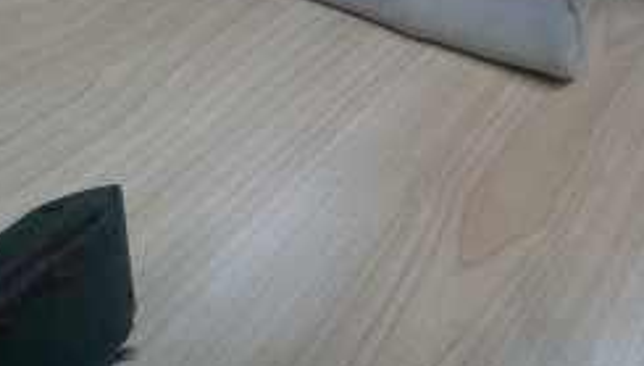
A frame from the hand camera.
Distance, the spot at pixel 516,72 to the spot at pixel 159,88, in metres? 0.125 m
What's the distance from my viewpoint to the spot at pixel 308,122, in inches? 7.2 in
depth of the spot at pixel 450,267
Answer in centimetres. 14.8 cm
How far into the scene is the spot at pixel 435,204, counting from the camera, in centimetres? 16.2 cm
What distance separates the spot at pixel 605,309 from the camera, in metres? 0.142 m
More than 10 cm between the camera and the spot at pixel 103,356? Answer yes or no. No
